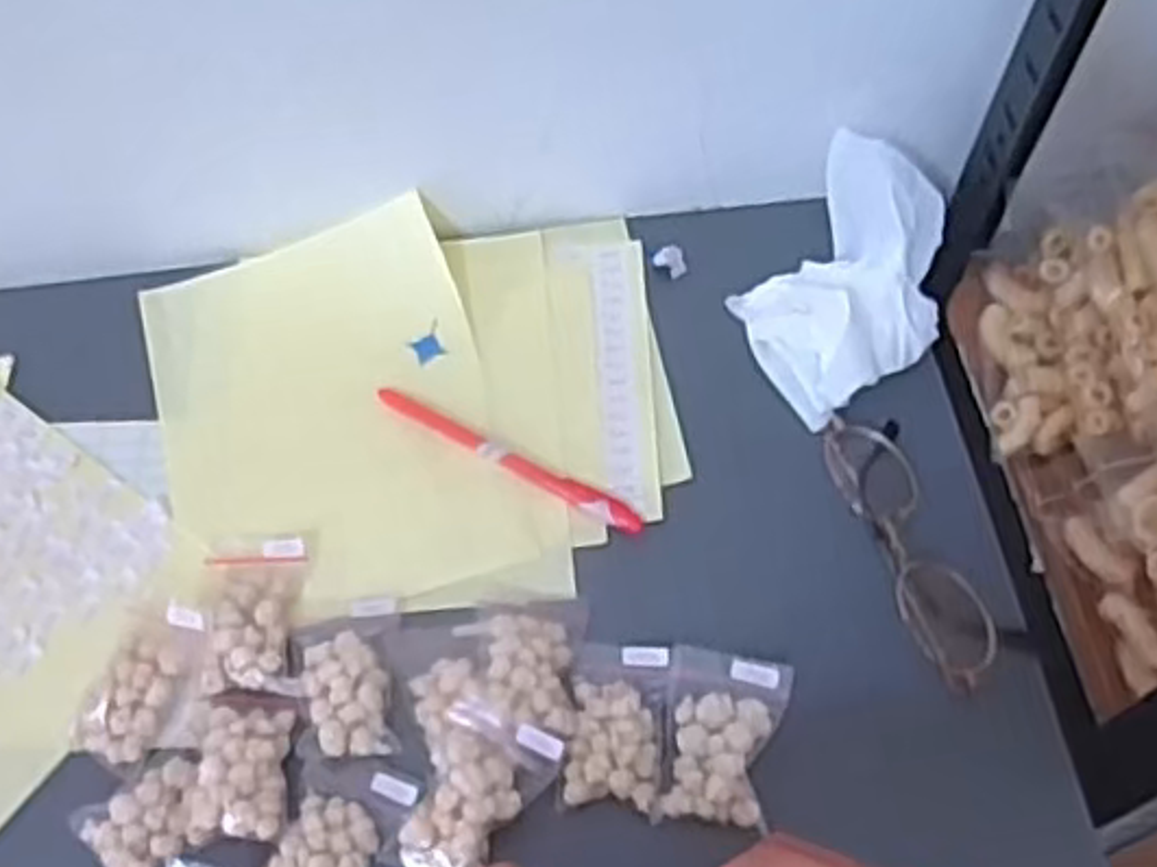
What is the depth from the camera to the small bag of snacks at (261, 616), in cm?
55.1
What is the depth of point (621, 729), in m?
0.516
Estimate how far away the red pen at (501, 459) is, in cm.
59.0
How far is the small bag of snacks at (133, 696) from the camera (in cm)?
53.5
